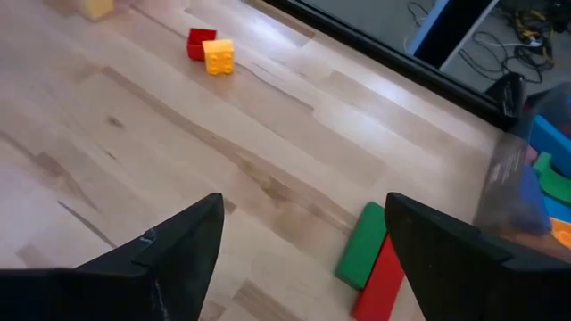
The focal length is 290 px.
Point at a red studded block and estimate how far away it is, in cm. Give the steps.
Pixel: (376, 301)
Opposite edges: (369, 276), (398, 289)
Span in pixels = sqrt((398 - 369)^2 + (289 - 276)^2) = 32 px
Physical span: about 2.4 cm
Distance = focal length * physical span / span in pixels = 290 * 2.4 / 32 = 21.8 cm
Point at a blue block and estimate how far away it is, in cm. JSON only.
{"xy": [550, 142], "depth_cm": 30.4}
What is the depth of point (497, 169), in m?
0.302
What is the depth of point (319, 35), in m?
0.404
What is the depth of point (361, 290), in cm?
23.3
